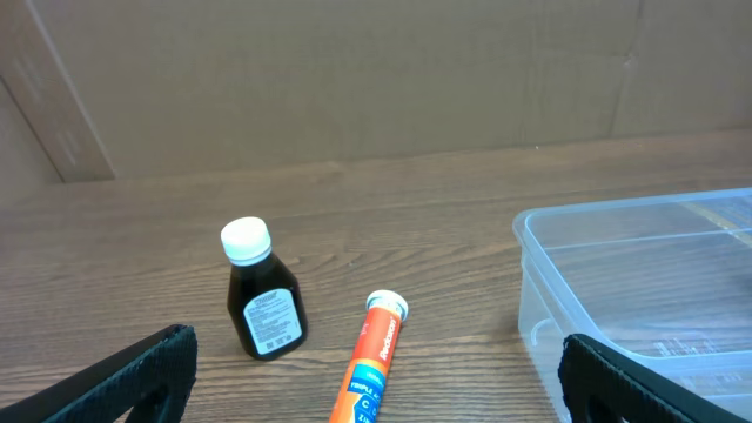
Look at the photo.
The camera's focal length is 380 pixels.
Which way the white cap at (247, 240) moves to reach the orange tube, left or right in the image: right.
For the dark bottle at (264, 301) to end up where the orange tube at (364, 383) is, the camera-frame move is 0.071 m right, 0.046 m down and 0.027 m back.
